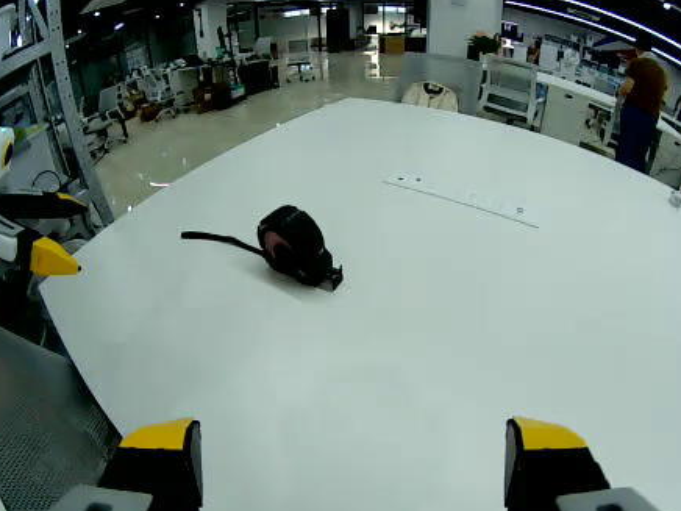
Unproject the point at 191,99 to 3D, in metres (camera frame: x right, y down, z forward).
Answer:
(-2.308, -2.403, 4.315)

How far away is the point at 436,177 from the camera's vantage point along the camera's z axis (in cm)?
61.7

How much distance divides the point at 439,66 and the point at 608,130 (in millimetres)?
2062

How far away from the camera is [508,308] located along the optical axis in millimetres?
356

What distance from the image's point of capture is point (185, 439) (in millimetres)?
88

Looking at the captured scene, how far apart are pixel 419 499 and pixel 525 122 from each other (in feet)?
9.781

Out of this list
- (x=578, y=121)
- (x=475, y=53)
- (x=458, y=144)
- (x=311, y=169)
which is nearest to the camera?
(x=311, y=169)

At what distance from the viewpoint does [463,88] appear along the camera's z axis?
146.4 centimetres

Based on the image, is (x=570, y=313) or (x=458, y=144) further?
(x=458, y=144)

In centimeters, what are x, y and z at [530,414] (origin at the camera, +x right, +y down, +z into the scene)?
(18.0, 15.1, 25.1)

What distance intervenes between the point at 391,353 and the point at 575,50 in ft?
21.007

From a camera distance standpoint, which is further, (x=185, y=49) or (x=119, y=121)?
(x=185, y=49)

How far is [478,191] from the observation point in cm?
57.3

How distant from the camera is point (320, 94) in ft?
13.843

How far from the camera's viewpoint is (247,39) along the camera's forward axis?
17.017ft

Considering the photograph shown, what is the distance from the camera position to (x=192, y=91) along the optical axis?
4.190 m

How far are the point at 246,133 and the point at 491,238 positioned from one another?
10.506 ft

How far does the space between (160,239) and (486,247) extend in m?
0.524

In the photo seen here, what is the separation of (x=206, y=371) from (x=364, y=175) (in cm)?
46.0

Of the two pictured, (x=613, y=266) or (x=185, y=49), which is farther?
(x=185, y=49)

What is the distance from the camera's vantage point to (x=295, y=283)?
0.409m

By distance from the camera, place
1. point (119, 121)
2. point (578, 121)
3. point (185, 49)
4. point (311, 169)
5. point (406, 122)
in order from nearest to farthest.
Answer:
point (311, 169), point (406, 122), point (578, 121), point (119, 121), point (185, 49)

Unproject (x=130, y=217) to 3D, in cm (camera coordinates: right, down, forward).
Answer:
(-43.4, -8.1, 58.2)
